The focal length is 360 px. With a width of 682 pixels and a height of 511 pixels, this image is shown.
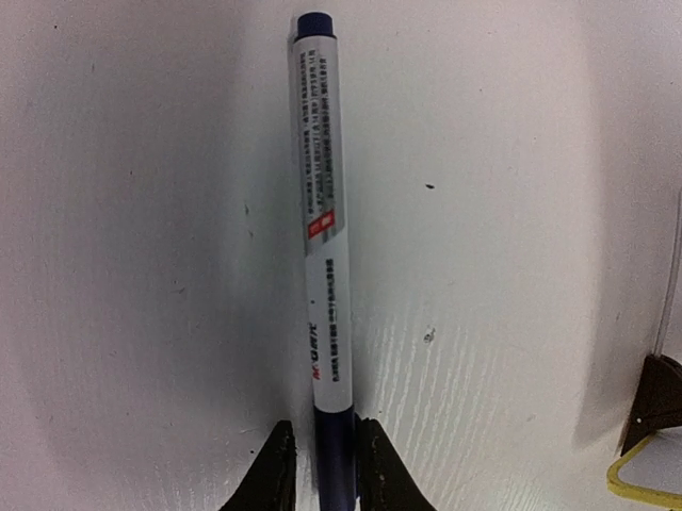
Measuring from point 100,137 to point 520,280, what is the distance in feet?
0.436

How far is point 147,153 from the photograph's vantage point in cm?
7.9

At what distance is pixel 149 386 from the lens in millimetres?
84

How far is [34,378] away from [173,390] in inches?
1.72

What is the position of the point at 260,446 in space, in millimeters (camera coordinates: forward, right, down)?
(94, -21, 58)

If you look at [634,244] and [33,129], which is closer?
[33,129]

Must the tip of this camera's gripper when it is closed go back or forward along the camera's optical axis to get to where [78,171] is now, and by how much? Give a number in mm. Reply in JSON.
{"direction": "back", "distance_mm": 19}

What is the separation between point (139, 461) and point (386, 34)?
0.145 meters

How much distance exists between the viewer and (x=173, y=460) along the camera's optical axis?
0.288 ft

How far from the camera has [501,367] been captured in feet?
0.375

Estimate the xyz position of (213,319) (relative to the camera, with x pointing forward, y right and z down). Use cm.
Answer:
(8.7, -3.0, 1.8)

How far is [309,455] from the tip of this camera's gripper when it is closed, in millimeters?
14

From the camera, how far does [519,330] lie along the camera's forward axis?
11.5cm

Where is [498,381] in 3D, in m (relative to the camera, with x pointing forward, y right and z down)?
(0.115, 0.059, 0.047)

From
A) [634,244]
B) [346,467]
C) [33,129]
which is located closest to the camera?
[33,129]

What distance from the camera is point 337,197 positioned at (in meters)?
0.086

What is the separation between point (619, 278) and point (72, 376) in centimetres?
21.3

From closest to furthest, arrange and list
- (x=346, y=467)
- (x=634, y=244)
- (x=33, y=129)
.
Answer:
(x=33, y=129) < (x=346, y=467) < (x=634, y=244)

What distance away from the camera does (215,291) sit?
0.284 feet

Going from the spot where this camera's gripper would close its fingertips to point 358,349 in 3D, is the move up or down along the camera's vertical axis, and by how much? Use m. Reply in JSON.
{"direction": "up", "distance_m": 0.024}

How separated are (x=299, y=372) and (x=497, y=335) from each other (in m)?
0.067

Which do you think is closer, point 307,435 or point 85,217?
point 85,217

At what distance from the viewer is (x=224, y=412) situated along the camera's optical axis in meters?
0.090

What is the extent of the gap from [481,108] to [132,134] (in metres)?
0.100

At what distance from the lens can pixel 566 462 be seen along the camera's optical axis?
0.139 m

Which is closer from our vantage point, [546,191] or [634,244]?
[546,191]

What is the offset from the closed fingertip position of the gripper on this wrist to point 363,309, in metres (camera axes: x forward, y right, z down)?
(0.004, 0.008, -0.035)
